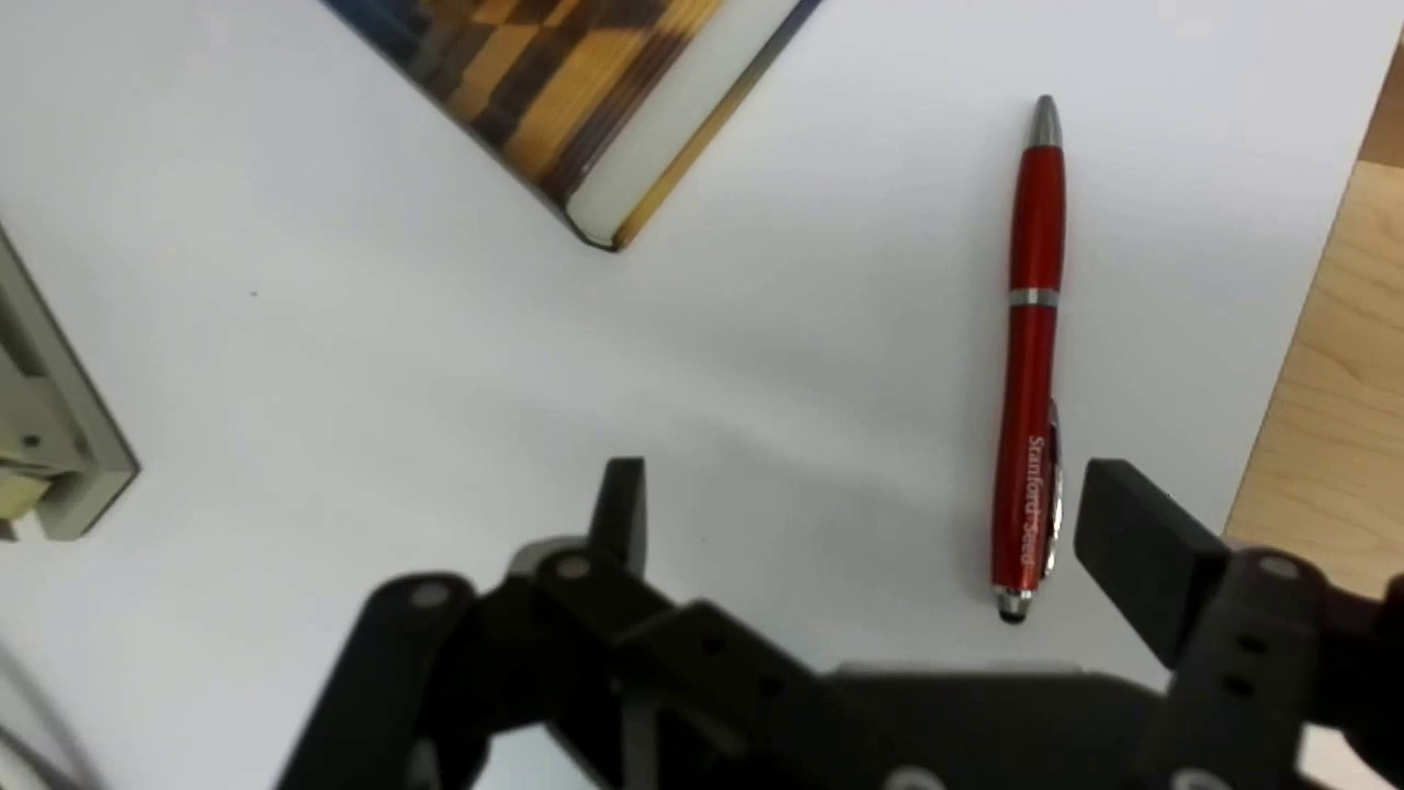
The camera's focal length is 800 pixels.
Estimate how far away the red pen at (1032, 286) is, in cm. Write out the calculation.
Real size ≈ 13.4 cm
Opposite edges: (1023, 619), (1037, 105)
Size in the image = √((1037 - 1023)² + (619 - 105)²) = 514 px
Depth = focal length × real size / size in the image = 800 × 13.4 / 514 = 20.9 cm
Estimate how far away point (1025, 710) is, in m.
0.090
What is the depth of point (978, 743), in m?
0.085
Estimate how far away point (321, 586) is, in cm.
27.3
